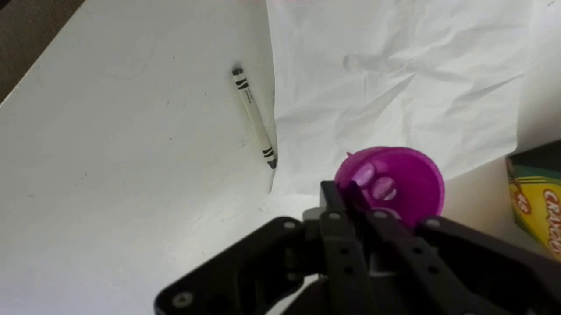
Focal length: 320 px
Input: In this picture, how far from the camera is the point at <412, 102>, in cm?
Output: 25.8
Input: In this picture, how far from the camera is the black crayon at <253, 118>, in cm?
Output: 26.5
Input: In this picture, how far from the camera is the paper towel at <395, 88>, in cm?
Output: 25.4
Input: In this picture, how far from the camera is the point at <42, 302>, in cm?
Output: 34.9
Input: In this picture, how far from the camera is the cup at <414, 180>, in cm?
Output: 18.5
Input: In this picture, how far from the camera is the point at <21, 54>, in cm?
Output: 102.0
